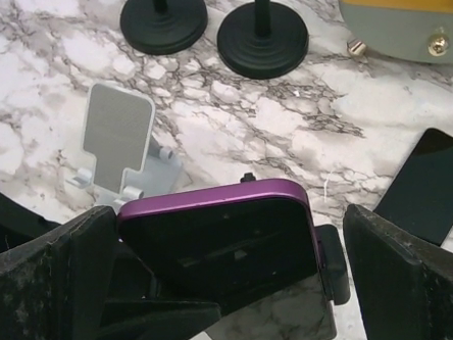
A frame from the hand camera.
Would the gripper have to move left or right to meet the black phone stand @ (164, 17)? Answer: Left
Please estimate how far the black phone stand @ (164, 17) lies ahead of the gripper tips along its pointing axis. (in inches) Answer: 14.9 in
